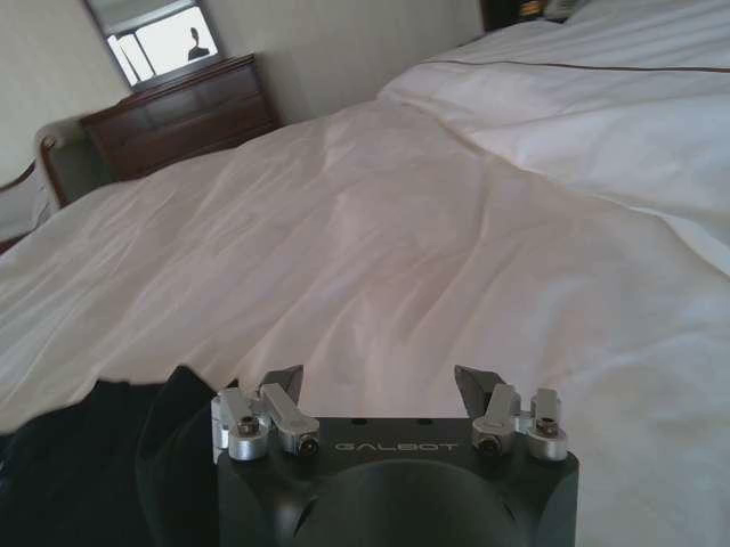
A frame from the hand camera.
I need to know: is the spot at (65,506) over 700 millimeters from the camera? No
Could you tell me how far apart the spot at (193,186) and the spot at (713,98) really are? 989 millimeters
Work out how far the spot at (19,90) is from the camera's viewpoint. 2971 millimeters
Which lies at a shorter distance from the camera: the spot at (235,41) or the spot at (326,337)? The spot at (326,337)
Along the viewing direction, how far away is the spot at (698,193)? 324 millimeters
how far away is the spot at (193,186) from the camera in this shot 1065 millimeters
